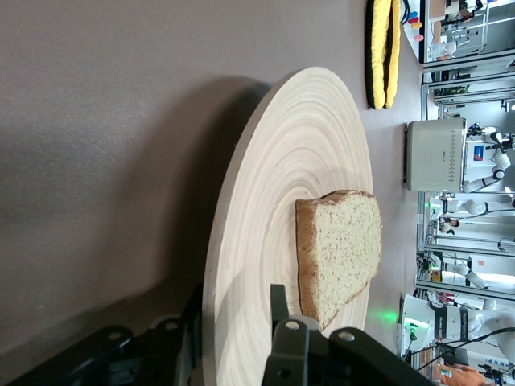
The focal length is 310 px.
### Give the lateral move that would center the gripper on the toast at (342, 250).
Looks like 8.9 cm right.

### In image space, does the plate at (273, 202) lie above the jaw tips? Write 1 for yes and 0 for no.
1.

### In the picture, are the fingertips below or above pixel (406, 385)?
The fingertips appear above pixel (406, 385) in the picture.

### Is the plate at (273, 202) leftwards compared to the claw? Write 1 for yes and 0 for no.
0

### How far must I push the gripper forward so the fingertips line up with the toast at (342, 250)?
13.7 cm ahead.

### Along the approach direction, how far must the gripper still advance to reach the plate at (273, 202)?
Estimated 6.8 cm.

